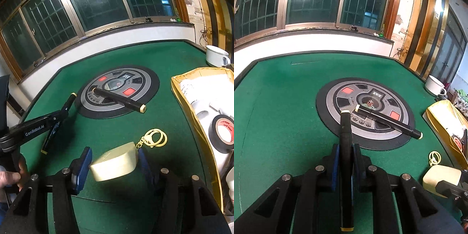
Question: So how far away from us is the cream case near (117,164) in this picture? Round it.
Answer: About 10 cm.

Question: Looking at this photo, what's the depth of the yellow-lined box near (194,108)? Round it.
Answer: Around 13 cm.

Question: Does the spot at (114,77) lie farther from the camera than the spot at (184,178)? Return a boolean.
Answer: True

Question: Ranking the spot at (143,123) and the spot at (148,49) by distance from the camera, which comes out farther?
Answer: My answer is the spot at (148,49).

Question: What's the z-distance of the spot at (82,131) from the camera? Round it.
Answer: Maybe 21 cm.

